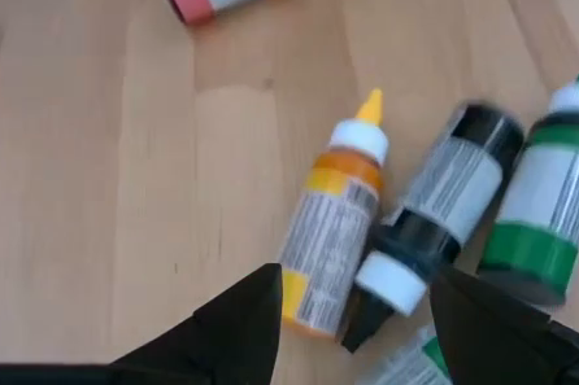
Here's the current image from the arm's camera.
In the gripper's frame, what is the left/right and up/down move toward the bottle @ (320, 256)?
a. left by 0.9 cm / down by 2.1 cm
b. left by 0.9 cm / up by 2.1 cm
a

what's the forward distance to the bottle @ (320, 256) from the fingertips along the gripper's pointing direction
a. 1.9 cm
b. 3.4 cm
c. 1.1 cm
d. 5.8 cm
d

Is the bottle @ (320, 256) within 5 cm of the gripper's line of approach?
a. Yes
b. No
a

